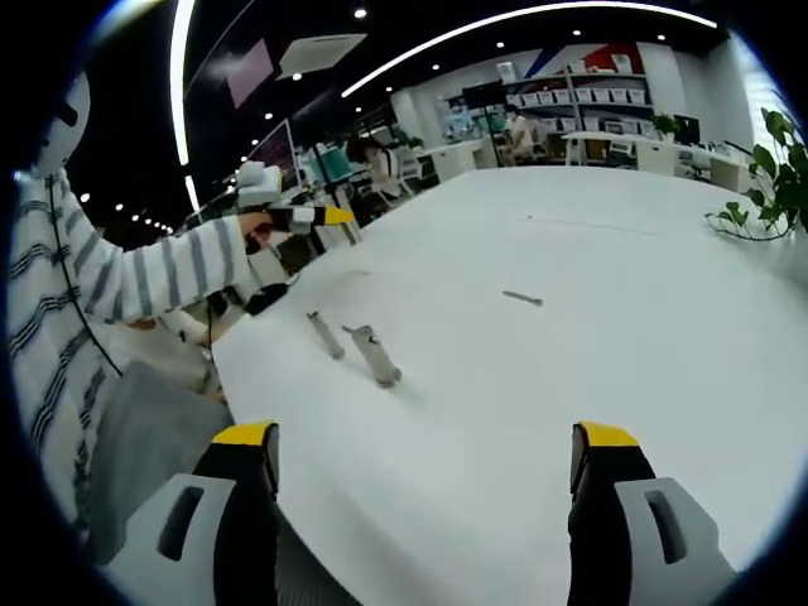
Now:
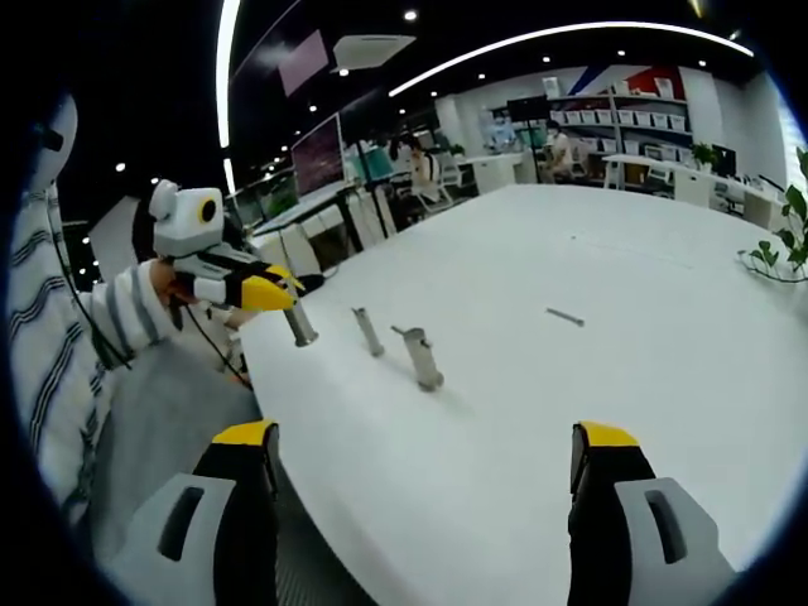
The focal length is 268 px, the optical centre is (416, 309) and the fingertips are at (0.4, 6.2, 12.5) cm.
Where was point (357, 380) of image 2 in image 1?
[322, 384]
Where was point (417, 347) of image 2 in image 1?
[367, 345]
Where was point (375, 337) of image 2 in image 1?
[334, 340]
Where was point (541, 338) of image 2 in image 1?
[499, 323]
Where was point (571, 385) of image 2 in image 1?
[533, 369]
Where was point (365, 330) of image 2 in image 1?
[322, 333]
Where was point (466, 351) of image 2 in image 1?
[422, 343]
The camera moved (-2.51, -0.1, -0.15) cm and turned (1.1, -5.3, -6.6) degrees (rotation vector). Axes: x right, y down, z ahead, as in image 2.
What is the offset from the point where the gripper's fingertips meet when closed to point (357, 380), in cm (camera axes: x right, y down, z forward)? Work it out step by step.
Match in image 1: (322, 384)
Lens distortion: too large to triangulate
Depth by eye ≈ 29.3 cm
Right of the camera ≈ -6.7 cm
Down from the camera ≈ 8.1 cm
From the fingertips = (right, down, depth) - fingertips = (-6.7, 8.1, 29.3) - (0.4, 6.2, 12.5) = (-7.1, 1.9, 16.8) cm
Between the fingers? no
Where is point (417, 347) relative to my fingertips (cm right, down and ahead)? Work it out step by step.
Match in image 1: (367, 345)
Lens distortion: small
Without the rotation = (367, 345) rotated by (-1.1, 5.3, 6.6) degrees = (388, 345)
Shift in x = 388 - 417 = -29 px
Pixels from centre = 388 - 416 = -28 px
Depth = (focal length × move right - pixels from centre × move ahead) / shift = (268 × (-2.51) - (-28) × (-0.15)) / (-29) = (-672.68 - 4.2) / (-29) = -676.88 / (-29) = 23.3 cm
Right of the camera = (x - centre x) × depth / focal length = (417 - 416) × 23.3 / 268 = 0.1 cm
Down from the camera = (y - centre y) × depth / focal length = (347 - 309) × 23.3 / 268 = 3.3 cm
From the fingertips = (right, down, depth) - fingertips = (0.1, 3.3, 23.3) - (0.4, 6.2, 12.5) = (-0.3, -2.9, 10.8) cm
Between the fingers? no
